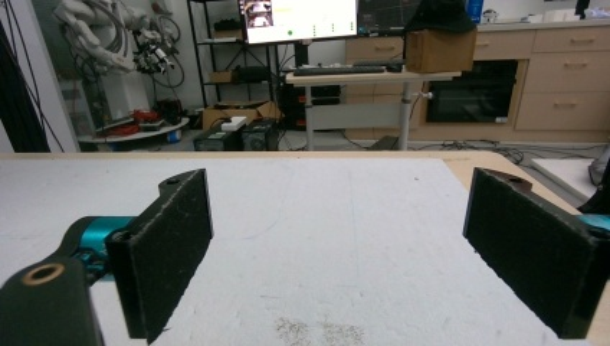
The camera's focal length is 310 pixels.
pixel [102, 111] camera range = 2781 mm
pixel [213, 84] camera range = 3133 mm
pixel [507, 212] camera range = 83 mm
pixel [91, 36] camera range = 2360 mm
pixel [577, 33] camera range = 2112 mm
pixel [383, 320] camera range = 184 mm
